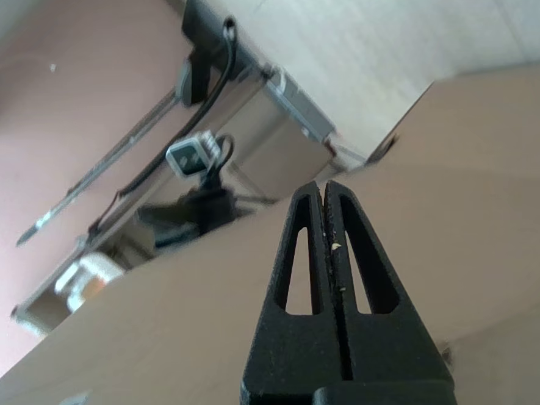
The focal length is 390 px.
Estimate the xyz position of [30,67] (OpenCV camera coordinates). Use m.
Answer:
(-0.773, -0.436, 1.300)

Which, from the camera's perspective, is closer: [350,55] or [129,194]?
[350,55]

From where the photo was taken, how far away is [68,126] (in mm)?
1359

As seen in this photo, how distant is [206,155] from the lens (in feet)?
1.646

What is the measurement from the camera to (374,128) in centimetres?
80.4

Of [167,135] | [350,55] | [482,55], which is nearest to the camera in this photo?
[482,55]

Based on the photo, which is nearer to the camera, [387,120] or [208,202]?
[208,202]

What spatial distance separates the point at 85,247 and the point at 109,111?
0.472 m

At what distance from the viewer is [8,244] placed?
55.78 inches

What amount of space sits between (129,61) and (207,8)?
350 mm

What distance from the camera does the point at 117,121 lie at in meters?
1.378

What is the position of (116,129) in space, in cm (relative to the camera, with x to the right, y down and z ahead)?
(-53.1, -25.1, 138.4)

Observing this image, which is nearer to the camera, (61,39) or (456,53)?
(456,53)

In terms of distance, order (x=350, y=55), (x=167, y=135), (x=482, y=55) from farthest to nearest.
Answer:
1. (x=167, y=135)
2. (x=350, y=55)
3. (x=482, y=55)

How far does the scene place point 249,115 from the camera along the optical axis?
50.48 inches

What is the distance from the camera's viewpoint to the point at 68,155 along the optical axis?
1.381m

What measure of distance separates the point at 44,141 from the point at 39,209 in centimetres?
23.8

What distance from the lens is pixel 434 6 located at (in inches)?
16.02

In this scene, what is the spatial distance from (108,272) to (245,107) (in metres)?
0.647

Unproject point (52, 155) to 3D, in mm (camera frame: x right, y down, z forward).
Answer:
(-744, -161, 1374)

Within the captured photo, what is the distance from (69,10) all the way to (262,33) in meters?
0.737

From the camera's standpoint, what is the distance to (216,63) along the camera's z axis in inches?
51.16

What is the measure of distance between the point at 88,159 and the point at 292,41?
0.910 metres
